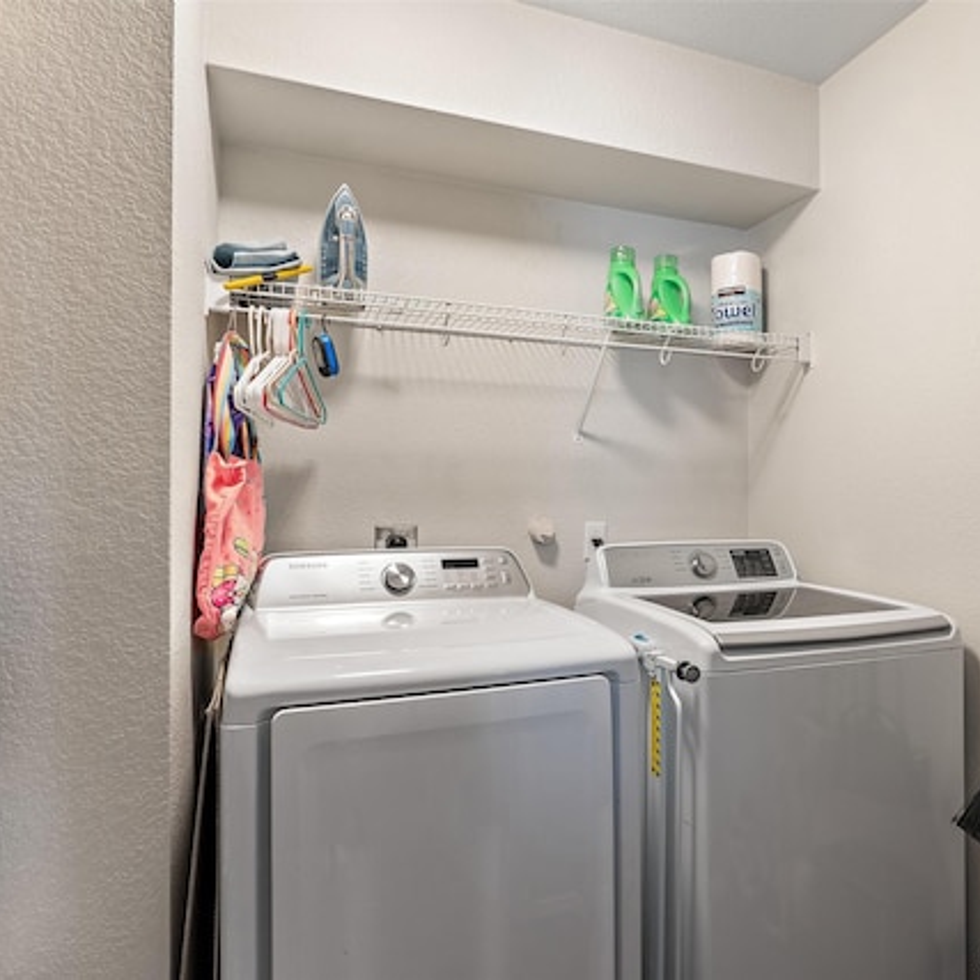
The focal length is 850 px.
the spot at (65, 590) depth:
1.24 metres
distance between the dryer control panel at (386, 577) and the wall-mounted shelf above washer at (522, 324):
0.81 metres
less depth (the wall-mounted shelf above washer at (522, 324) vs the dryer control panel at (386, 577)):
the dryer control panel
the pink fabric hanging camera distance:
1.65 metres
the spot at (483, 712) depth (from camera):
1.44 metres
